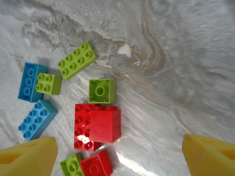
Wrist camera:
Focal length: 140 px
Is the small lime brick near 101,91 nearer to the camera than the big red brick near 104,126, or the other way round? Looks like the big red brick.
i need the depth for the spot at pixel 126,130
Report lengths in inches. Looks like 7.8 in.
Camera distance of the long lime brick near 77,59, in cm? The long lime brick near 77,59 sits about 21.9 cm away.
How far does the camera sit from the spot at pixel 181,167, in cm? I'd estimate 17.1 cm.
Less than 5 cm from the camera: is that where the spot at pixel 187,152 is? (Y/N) N
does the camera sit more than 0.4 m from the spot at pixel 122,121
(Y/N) N
